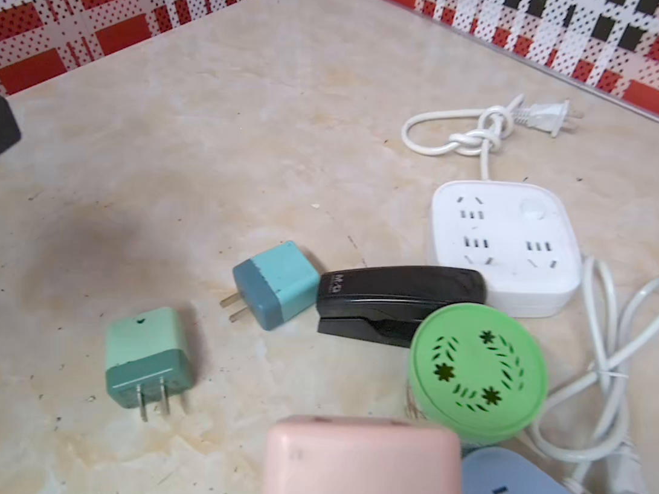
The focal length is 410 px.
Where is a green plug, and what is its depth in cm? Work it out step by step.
Position in the image: (148, 358)
Edges: (133, 317), (157, 401)
Span in pixels = sqrt((157 - 133)^2 + (401 - 317)^2) = 87 px
Actual span ≈ 4.9 cm
Distance = focal length * actual span / span in pixels = 410 * 4.9 / 87 = 23.1 cm
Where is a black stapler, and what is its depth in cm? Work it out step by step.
Position in the image: (397, 298)
Edges: (401, 266), (401, 347)
Span in pixels = 347 - 266 = 81 px
Actual span ≈ 4.9 cm
Distance = focal length * actual span / span in pixels = 410 * 4.9 / 81 = 24.8 cm
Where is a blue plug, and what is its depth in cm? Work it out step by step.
Position in the image: (275, 285)
Edges: (252, 257), (287, 320)
Span in pixels = sqrt((287 - 252)^2 + (320 - 257)^2) = 72 px
Actual span ≈ 4.5 cm
Distance = focal length * actual span / span in pixels = 410 * 4.5 / 72 = 25.6 cm
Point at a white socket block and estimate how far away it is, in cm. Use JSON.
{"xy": [507, 244], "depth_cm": 27.4}
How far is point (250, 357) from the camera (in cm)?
25.8
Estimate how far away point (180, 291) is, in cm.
28.4
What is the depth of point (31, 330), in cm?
26.5
